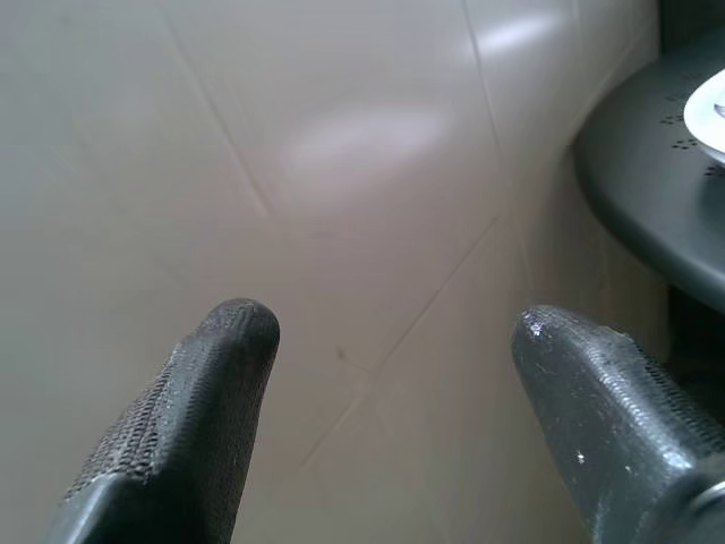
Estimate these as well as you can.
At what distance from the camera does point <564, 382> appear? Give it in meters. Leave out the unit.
0.077
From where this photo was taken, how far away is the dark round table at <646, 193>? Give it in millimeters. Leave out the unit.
307
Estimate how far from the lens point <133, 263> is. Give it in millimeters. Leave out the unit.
153
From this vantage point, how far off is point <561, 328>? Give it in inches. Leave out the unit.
3.2
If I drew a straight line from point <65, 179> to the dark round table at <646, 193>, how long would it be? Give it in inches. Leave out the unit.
12.9
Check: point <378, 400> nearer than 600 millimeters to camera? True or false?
True.
